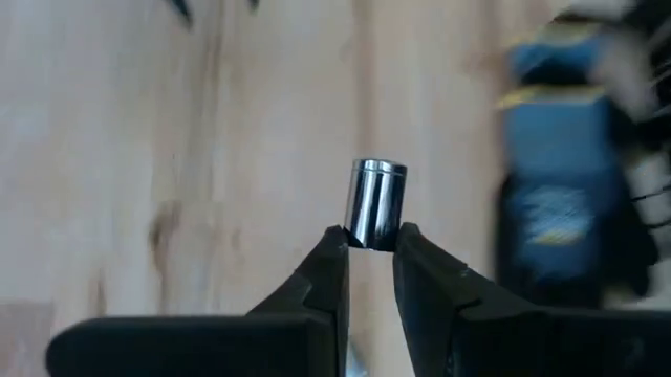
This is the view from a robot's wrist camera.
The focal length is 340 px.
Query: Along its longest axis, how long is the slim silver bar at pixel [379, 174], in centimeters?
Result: about 2.6 centimeters
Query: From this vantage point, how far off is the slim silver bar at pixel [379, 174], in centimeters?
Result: about 10.0 centimeters
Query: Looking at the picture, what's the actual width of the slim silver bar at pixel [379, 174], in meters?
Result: about 0.015 meters
